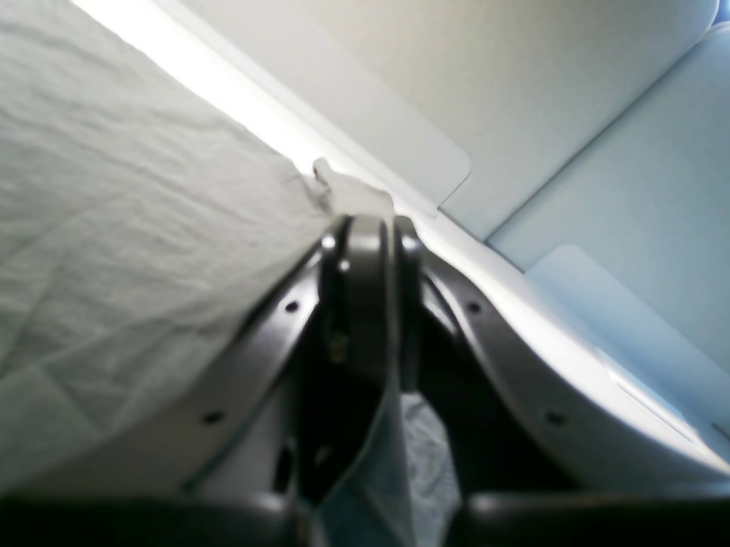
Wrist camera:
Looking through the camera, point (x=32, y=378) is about 19.4 cm away.
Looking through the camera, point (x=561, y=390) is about 6.4 cm away.
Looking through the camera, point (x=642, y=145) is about 63.0 cm away.
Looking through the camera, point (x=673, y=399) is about 83.7 cm away.
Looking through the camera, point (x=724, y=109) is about 58.7 cm away.
